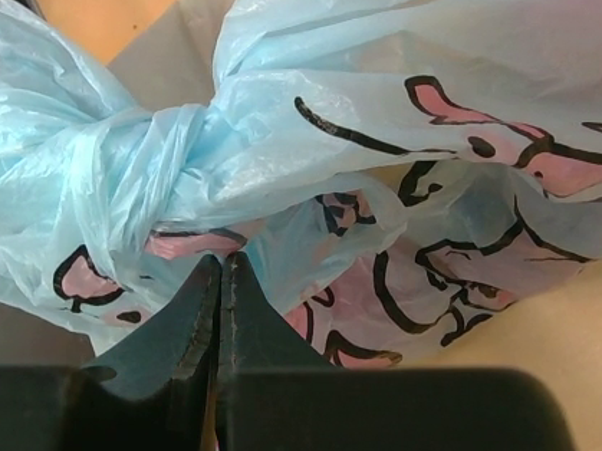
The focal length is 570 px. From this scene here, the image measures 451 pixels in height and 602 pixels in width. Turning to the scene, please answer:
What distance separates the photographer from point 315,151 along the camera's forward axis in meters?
0.12

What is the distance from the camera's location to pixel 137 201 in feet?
0.42

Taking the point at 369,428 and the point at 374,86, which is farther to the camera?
the point at 374,86

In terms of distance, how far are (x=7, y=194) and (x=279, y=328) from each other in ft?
0.29

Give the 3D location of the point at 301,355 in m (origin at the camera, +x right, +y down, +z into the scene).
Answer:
(0.000, 0.019, 0.085)

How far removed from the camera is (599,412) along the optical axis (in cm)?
24.6

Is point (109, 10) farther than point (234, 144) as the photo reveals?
Yes

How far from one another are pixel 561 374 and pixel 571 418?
1.8 cm

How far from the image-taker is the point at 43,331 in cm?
54.1

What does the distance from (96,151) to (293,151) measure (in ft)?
0.16

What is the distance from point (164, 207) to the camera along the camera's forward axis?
0.13 metres

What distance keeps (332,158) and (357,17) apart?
1.38 inches

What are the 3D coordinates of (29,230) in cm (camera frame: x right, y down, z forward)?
(-7.2, 0.1, 14.4)

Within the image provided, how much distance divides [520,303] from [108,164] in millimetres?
199

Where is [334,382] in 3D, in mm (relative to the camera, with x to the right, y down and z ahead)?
(2, 9, 34)

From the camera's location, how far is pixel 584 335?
24.7 cm

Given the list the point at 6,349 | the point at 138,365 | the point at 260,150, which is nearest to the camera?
the point at 138,365

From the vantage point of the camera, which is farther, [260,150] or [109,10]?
[109,10]

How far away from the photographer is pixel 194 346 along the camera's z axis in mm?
86

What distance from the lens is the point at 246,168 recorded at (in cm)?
12.7

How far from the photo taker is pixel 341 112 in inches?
4.96

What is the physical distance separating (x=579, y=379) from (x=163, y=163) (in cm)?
20.5

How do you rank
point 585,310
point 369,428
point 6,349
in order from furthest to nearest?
point 6,349 > point 585,310 > point 369,428
